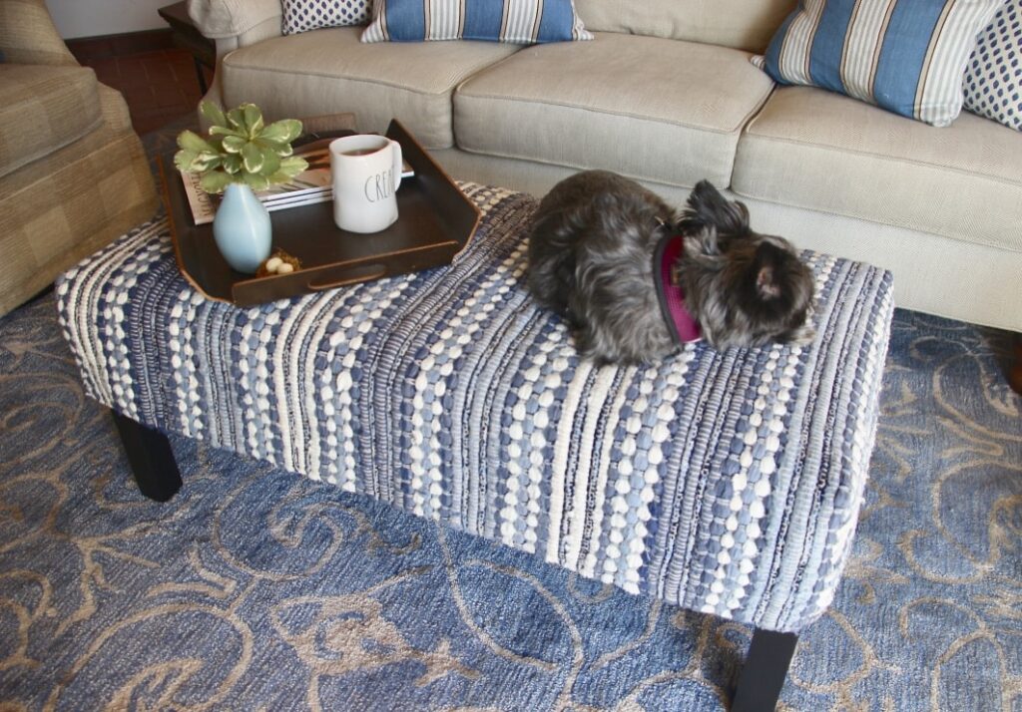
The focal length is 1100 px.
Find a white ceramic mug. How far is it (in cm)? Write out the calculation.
Pixel: (365, 181)
Opposite edges: (364, 232), (366, 134)
Size in the image = √((366 − 364)² + (232 − 134)²) = 98 px
Physical size ≈ 12.2 cm
Depth = focal length × physical size ÷ size in the image = 1100 × 12.2 ÷ 98 = 136.9 cm
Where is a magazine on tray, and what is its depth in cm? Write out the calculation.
Pixel: (281, 193)
Opposite edges: (189, 203), (406, 161)
Size in the image = √((406 − 189)² + (203 − 161)²) = 221 px
Physical size ≈ 29.4 cm
Depth = focal length × physical size ÷ size in the image = 1100 × 29.4 ÷ 221 = 146.3 cm
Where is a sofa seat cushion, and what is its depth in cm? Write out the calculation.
Pixel: (616, 107)
Opposite edges: (454, 110), (758, 107)
Size in the image = √((758 − 454)² + (110 − 107)²) = 304 px
Physical size ≈ 49.8 cm
Depth = focal length × physical size ÷ size in the image = 1100 × 49.8 ÷ 304 = 180.2 cm
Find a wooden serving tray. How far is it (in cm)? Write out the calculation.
Pixel: (328, 243)
Opposite edges: (178, 258), (478, 212)
Size in the image = √((478 − 178)² + (258 − 212)²) = 304 px
Physical size ≈ 37.9 cm
Depth = focal length × physical size ÷ size in the image = 1100 × 37.9 ÷ 304 = 137.1 cm
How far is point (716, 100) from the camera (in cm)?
175.5
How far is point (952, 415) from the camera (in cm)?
166.3
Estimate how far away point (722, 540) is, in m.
1.118
